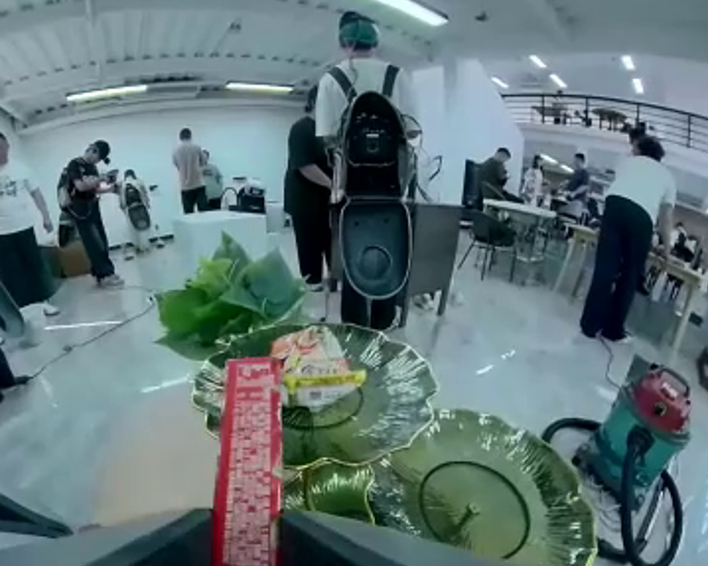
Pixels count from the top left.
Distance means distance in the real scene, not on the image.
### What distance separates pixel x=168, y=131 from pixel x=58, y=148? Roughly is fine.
1.9 metres

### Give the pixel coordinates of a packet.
x=249, y=495

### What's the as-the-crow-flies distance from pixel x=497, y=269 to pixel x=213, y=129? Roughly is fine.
4.8 metres

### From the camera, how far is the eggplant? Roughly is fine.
Eggplant not visible

